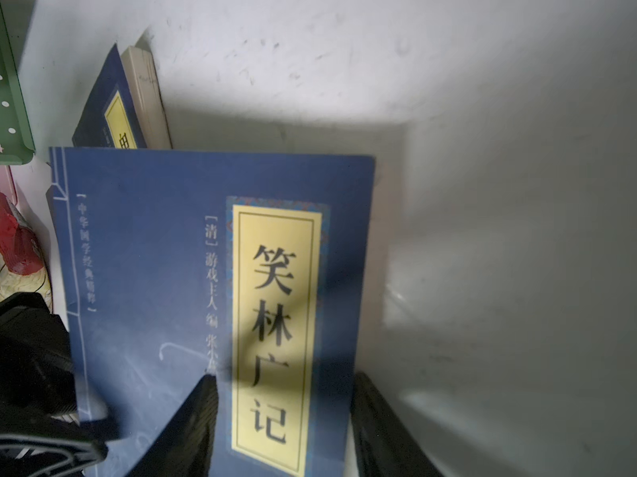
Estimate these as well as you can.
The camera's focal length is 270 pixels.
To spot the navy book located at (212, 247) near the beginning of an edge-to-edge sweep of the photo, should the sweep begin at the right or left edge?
Left
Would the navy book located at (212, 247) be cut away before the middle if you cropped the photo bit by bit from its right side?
No
